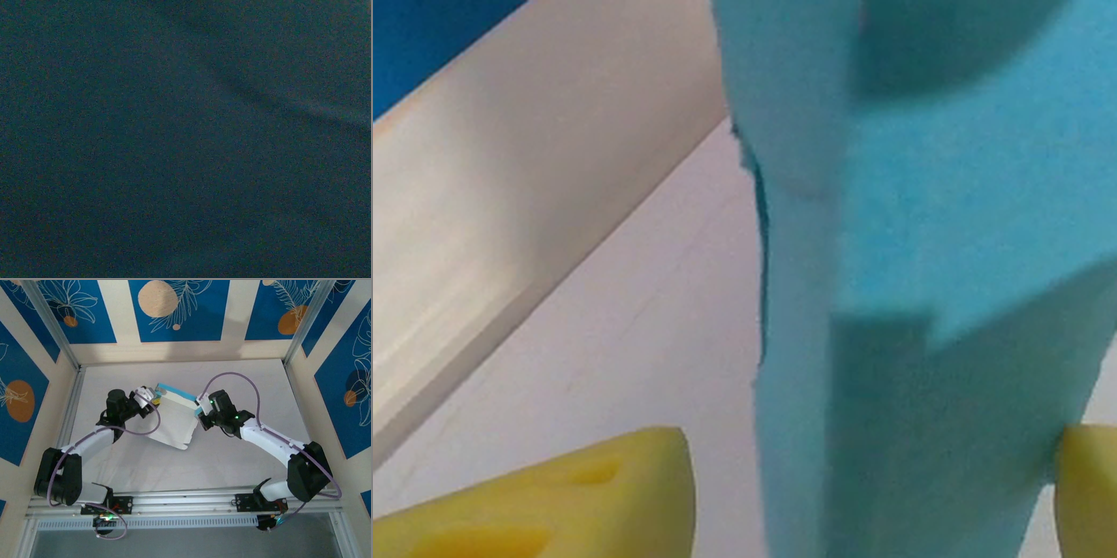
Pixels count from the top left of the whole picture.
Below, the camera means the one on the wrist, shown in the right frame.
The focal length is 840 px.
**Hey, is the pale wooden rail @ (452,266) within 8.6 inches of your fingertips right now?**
nope

